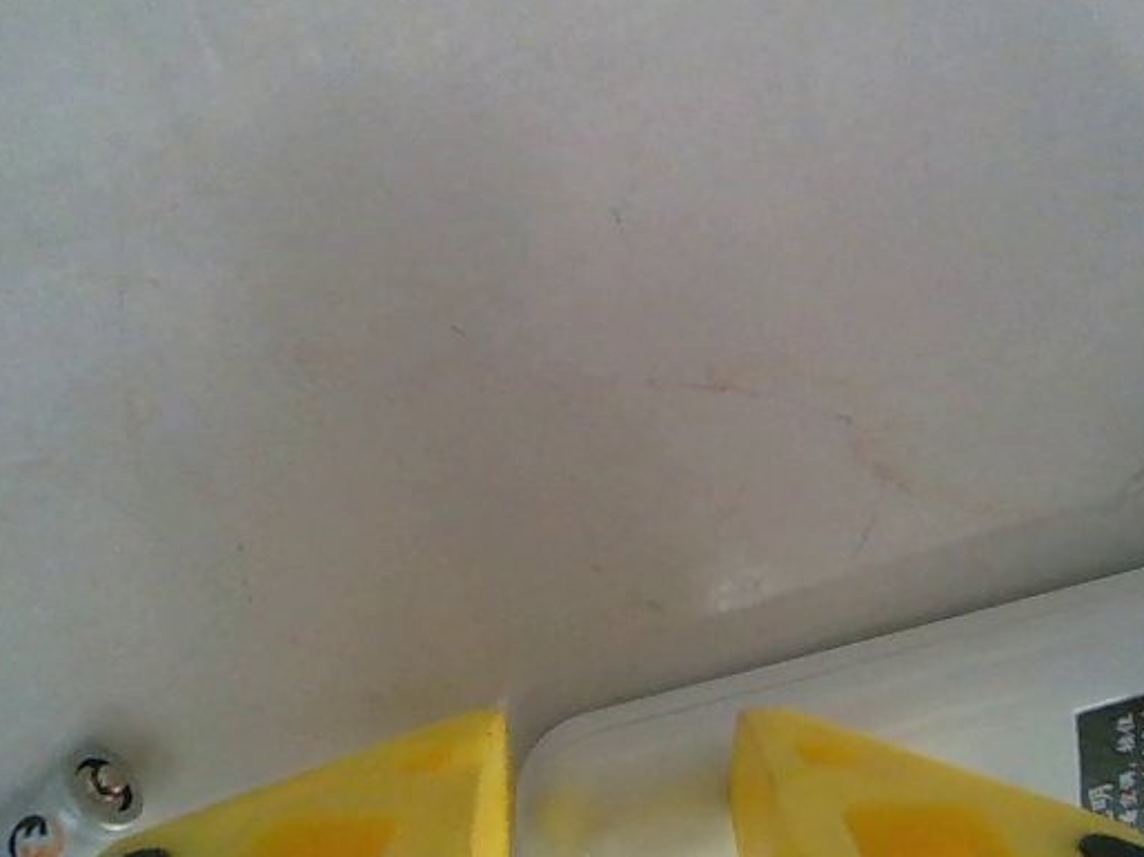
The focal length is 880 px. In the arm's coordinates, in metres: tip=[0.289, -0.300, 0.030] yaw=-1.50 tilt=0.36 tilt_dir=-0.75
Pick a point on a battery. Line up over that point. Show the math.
Battery: at (85, 802)
Going straight down, the gripper lands at: (613, 733)
Offset right in the picture ≈ -0.054 m
Offset up in the picture ≈ 0.000 m
Picture right, in the arm's axes = (cos(yaw), sin(yaw)) = (cos(-1.50), sin(-1.50)) = (0.071, -0.997)
Picture up, in the arm's axes = (-sin(yaw), cos(yaw)) = (0.997, 0.071)
Move = offset right * picture right + offset up * picture up = -0.054 * (0.071, -0.997) + 0.000 * (0.997, 0.071) = (-0.004, 0.054) m
Goal = tip + move = (0.289, -0.300) + (-0.004, 0.054) = (0.285, -0.246) m
Length of the move = sqrt((-0.004)^2 + 0.054^2) = 0.054 m
Lined up already (within 0.02 m)? 0.054 >= 0.02, so no
